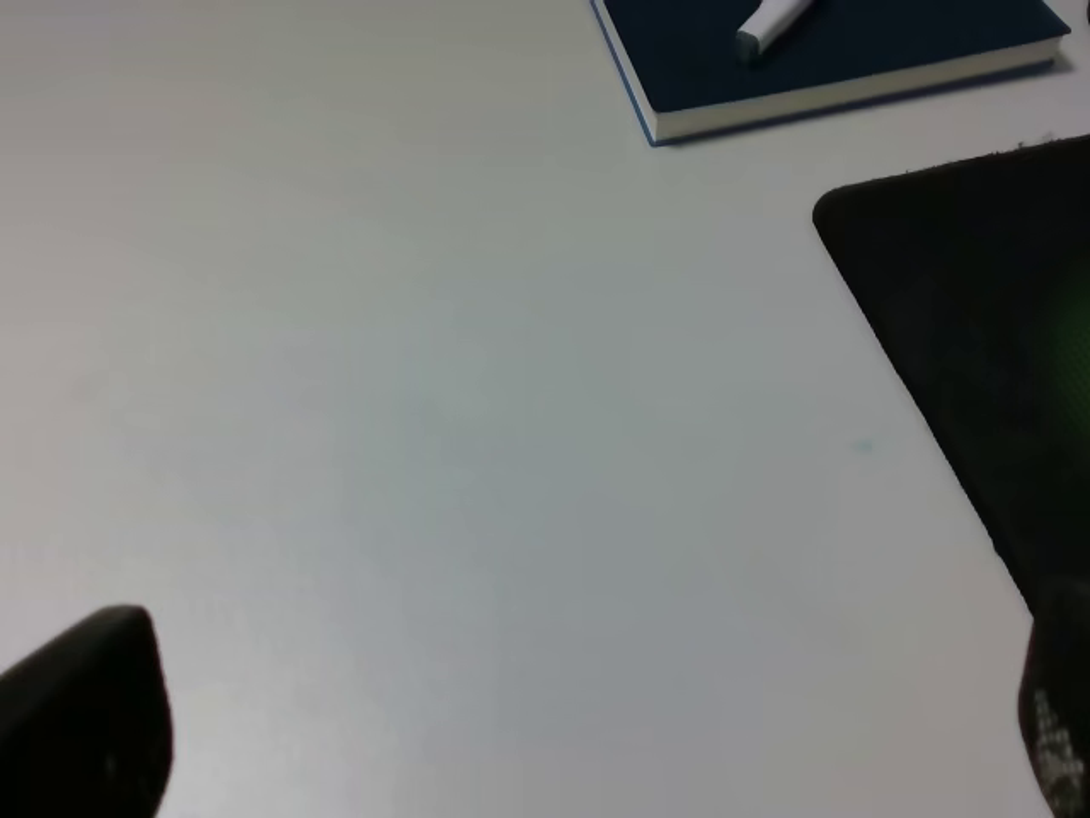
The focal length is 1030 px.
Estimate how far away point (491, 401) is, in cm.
42.7
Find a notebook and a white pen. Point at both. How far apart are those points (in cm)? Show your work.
Notebook: at (854, 51), depth ≈ 51.1 cm
White pen: at (751, 38), depth ≈ 49.7 cm
Difference in the image plane ≈ 5.3 cm
Depth difference = 51.1 - 49.7 = 1.4 cm
Distance = sqrt(difference in the image plane^2 + depth difference^2) = sqrt(5.3^2 + 1.4^2) = 5.5 cm
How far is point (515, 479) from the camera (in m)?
0.408
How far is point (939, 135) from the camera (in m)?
0.503
